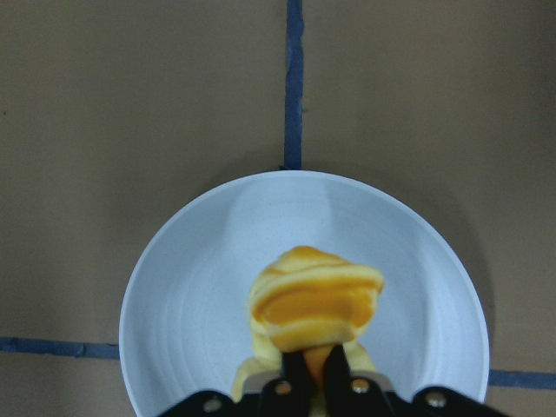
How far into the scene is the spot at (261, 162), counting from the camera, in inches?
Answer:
9.3 in
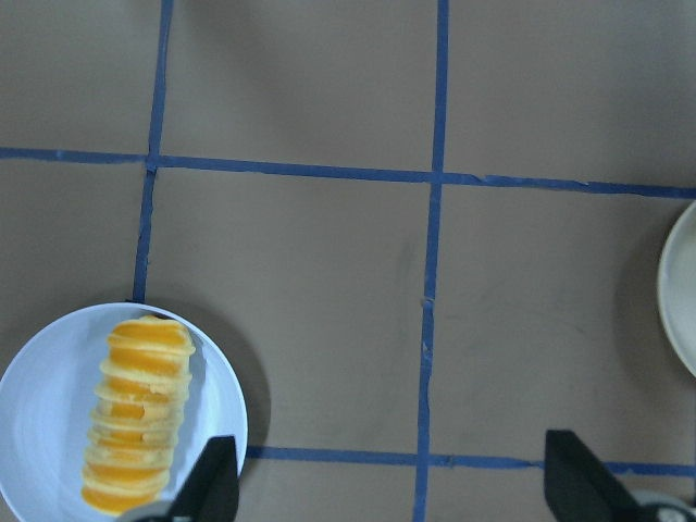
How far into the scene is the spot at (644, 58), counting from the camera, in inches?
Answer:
17.6 in
